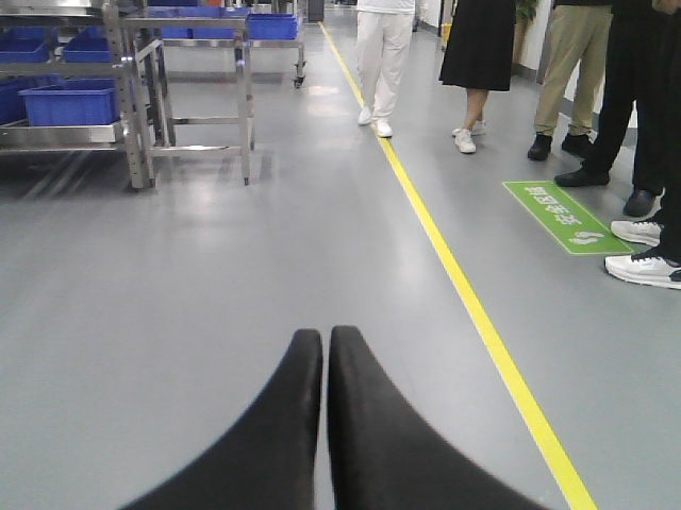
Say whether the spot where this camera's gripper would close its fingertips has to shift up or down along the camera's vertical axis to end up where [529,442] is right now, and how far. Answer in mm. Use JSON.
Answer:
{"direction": "down", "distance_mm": 466}

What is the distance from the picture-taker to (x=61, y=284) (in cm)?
183.4

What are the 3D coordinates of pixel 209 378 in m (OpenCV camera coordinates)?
(-0.322, 0.397, 1.431)

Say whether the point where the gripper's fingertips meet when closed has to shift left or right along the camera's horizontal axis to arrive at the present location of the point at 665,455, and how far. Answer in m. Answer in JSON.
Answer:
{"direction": "right", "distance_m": 0.780}

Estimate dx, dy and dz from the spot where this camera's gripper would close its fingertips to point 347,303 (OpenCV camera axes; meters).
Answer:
(0.064, 0.207, 1.625)

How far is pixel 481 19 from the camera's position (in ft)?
9.899

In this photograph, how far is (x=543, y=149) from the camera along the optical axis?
10.117 feet

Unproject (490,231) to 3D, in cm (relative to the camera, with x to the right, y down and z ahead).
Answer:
(68.6, -0.5, 224.1)

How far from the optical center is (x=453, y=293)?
71.20 inches

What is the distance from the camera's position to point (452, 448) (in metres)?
0.072

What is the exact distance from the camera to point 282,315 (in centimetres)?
168.8

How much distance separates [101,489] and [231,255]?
1.014 m

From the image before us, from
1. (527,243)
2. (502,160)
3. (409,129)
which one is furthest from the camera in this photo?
(409,129)

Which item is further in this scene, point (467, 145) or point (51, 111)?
point (467, 145)

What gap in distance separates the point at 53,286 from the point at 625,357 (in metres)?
1.831

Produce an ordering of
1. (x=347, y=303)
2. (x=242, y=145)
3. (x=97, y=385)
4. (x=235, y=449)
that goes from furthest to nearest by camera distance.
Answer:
(x=242, y=145), (x=347, y=303), (x=97, y=385), (x=235, y=449)

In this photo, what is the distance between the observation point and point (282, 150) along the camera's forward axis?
3157 millimetres

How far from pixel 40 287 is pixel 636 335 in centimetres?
194.1

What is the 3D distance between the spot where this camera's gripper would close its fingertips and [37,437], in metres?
1.395

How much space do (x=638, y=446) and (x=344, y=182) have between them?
1.785 meters

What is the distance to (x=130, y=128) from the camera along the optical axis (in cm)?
243.8

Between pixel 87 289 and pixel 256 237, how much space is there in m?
0.656

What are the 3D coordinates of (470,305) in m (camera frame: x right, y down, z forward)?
(0.473, 0.243, 1.750)

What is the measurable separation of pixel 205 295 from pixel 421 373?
768 mm

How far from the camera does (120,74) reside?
2.308 meters

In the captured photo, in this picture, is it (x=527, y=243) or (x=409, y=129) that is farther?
(x=409, y=129)

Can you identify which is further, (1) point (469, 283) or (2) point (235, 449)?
(1) point (469, 283)
